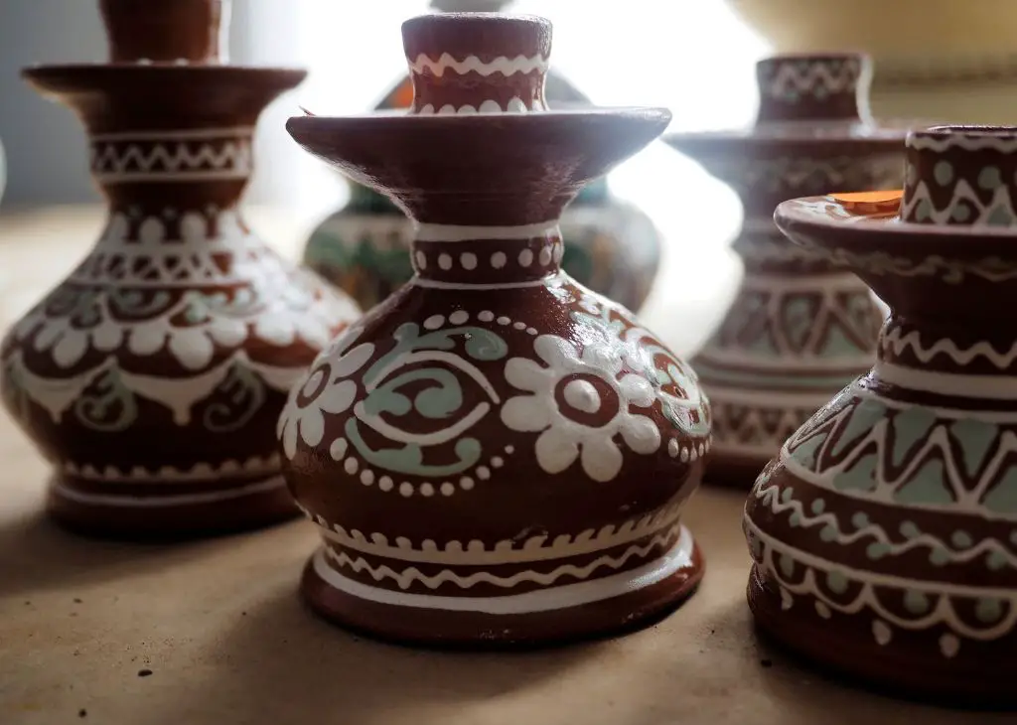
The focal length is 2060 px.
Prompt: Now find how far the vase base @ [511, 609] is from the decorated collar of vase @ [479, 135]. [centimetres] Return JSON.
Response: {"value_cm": 10.4}

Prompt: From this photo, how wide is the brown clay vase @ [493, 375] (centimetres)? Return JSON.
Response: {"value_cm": 8.7}

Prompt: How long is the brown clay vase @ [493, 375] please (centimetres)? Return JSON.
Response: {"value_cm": 13.9}

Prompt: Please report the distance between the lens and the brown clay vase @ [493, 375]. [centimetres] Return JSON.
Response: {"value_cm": 45.3}

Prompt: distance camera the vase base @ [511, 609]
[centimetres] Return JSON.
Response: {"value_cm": 45.4}

